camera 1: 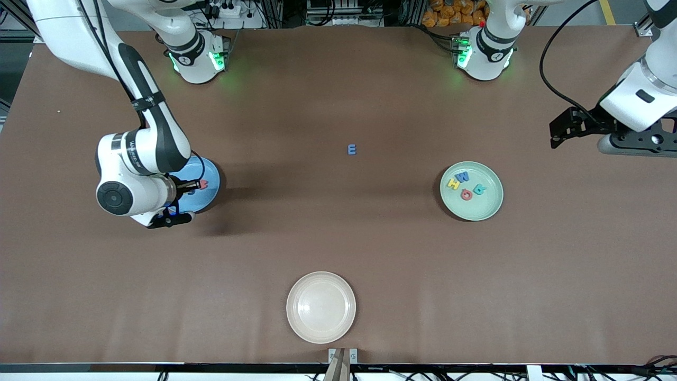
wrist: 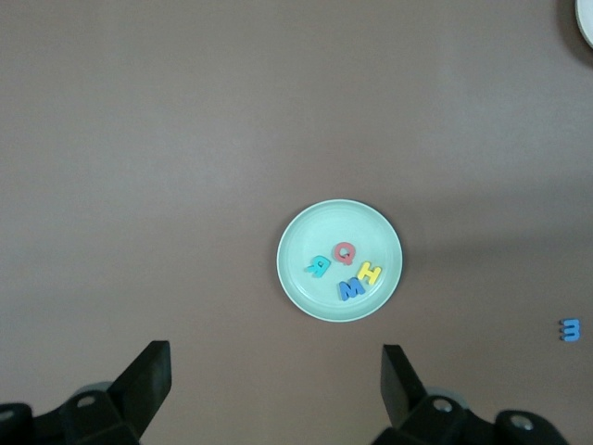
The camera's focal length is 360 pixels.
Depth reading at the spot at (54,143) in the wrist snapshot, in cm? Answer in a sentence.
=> The distance between the camera and the spot at (54,143) in the wrist snapshot comes out to 59.0 centimeters.
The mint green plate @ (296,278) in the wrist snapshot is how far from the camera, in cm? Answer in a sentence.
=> Relative to the camera, the mint green plate @ (296,278) in the wrist snapshot sits at a depth of 59.5 centimeters.
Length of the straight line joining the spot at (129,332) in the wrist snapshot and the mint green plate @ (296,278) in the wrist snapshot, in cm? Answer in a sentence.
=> The distance separating the spot at (129,332) in the wrist snapshot and the mint green plate @ (296,278) in the wrist snapshot is roughly 31.4 centimeters.
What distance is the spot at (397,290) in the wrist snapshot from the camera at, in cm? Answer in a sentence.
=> Looking through the camera, the spot at (397,290) in the wrist snapshot is about 60.0 centimeters away.
